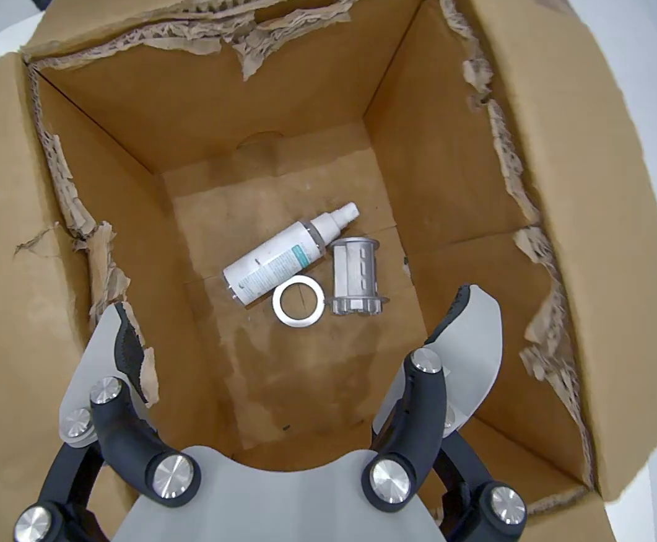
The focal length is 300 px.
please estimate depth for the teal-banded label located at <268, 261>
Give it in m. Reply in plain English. Estimated at 0.258 m.
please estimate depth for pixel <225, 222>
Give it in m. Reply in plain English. Estimated at 0.285 m.
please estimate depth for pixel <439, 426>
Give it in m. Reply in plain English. Estimated at 0.072 m.
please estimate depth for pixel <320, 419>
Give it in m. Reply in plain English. Estimated at 0.291 m.
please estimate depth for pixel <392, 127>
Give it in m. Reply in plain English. Estimated at 0.266 m.
